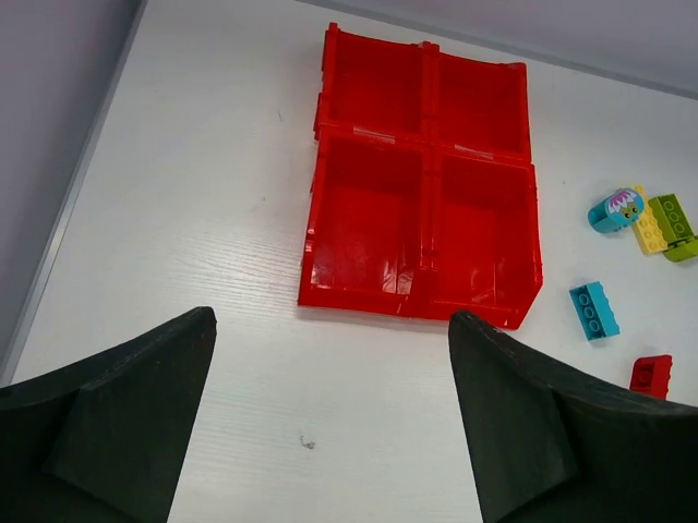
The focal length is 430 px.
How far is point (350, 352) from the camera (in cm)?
45.1
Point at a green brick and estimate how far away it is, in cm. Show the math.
Pixel: (674, 226)
Edges: (661, 196), (681, 240)
Apparent span = √((681 − 661)² + (240 − 196)²) = 48 px
Physical span ≈ 6.3 cm
Depth = focal length × physical span ÷ apparent span = 430 × 6.3 ÷ 48 = 56.4 cm
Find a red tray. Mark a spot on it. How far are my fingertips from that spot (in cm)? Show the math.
Where the fingertips would meet: pixel (328, 316), depth ≈ 14.9 cm
Red tray: pixel (422, 222), depth ≈ 42.1 cm
Forward = object depth − fingertip depth = 42.1 − 14.9 = 27.2 cm
Right of the fingertips ≈ 8.2 cm
Down from the fingertips ≈ -6.2 cm
Straight-line distance = √(forward² + right² + down²) = √(27.2² + 8.2² + (-6.2)²) = 29.1 cm
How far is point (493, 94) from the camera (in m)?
0.554
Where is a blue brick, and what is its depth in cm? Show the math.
Pixel: (594, 313)
Edges: (584, 285), (604, 337)
Apparent span = √((604 − 584)² + (337 − 285)²) = 56 px
Physical span ≈ 6.2 cm
Depth = focal length × physical span ÷ apparent span = 430 × 6.2 ÷ 56 = 47.6 cm
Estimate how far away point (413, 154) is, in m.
0.448
